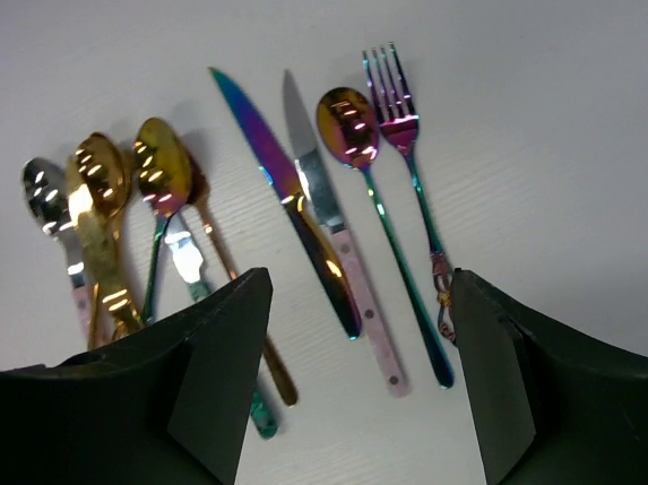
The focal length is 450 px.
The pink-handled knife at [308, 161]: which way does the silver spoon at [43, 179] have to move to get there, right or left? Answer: right
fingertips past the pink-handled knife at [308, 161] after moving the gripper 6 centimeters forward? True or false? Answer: False
